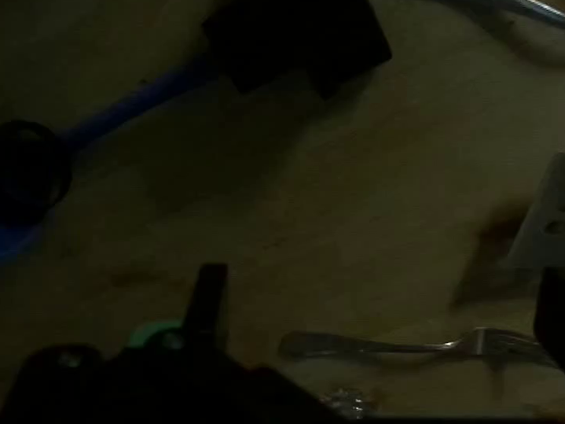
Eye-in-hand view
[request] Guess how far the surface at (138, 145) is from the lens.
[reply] 39.1 cm
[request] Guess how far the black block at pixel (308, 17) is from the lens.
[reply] 30.7 cm
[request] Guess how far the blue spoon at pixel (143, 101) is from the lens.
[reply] 36.0 cm
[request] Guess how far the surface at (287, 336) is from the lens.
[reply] 45.4 cm
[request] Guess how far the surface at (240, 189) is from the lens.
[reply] 40.1 cm
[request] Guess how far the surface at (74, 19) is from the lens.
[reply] 35.9 cm
